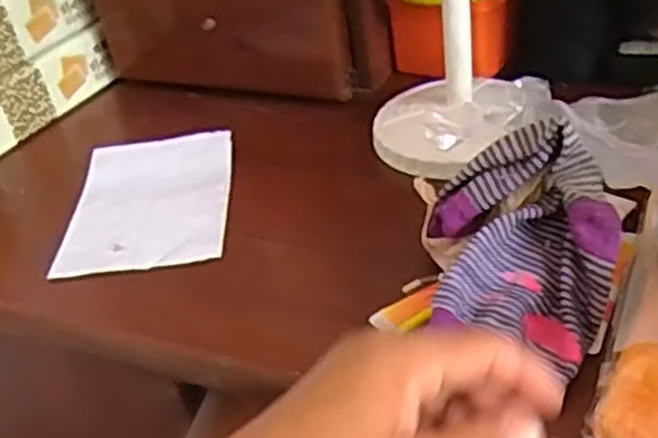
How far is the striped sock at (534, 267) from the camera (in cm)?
38.1
